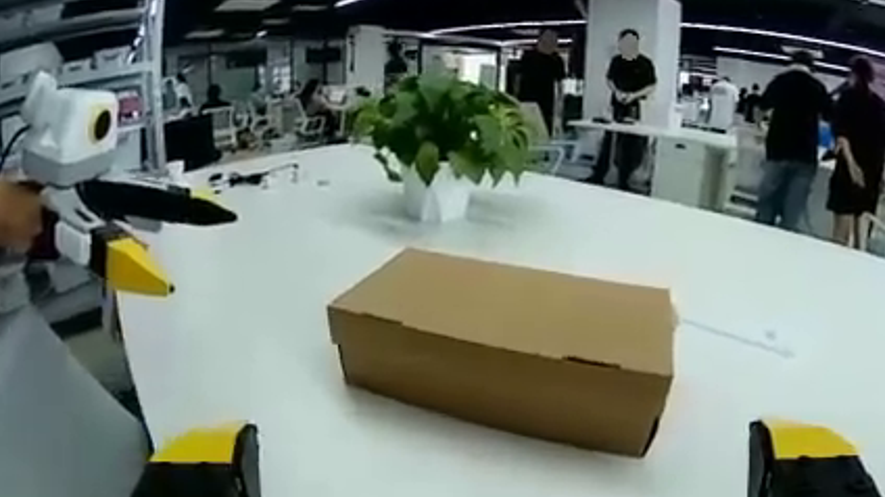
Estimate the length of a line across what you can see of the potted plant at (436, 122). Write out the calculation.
Physical size: about 24.0 cm
Edge pixels: (408, 78), (476, 183)
Size in the image = sqrt((476 - 408)^2 + (183 - 78)^2) = 125 px
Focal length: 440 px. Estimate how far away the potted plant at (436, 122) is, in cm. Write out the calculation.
Depth = focal length * physical size / size in the image = 440 * 24.0 / 125 = 84.5 cm
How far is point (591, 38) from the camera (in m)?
5.45
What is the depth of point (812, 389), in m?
0.38
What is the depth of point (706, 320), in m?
0.54
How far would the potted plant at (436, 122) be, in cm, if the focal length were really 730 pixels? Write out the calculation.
Depth = focal length * physical size / size in the image = 730 * 24.0 / 125 = 140.2 cm
